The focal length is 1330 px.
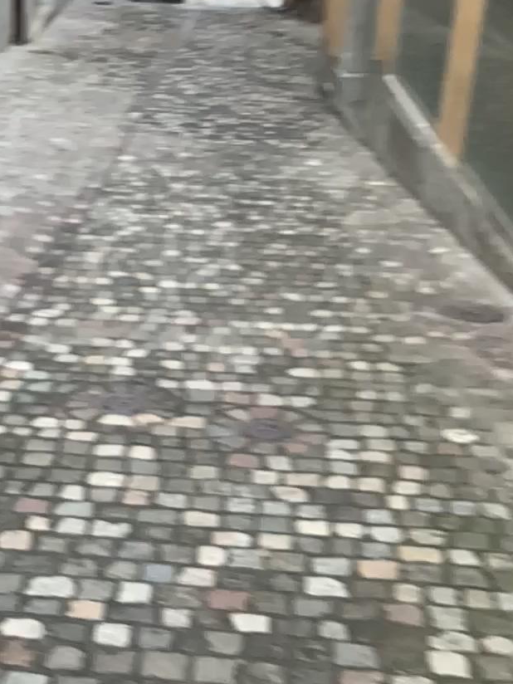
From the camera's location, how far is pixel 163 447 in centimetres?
385

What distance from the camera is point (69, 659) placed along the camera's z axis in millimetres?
2801

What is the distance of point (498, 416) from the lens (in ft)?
14.0

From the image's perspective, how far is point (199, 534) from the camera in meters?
3.38

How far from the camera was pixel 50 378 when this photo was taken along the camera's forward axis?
14.0 ft

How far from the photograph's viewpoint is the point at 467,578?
3.28 metres

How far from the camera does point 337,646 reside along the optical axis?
116 inches
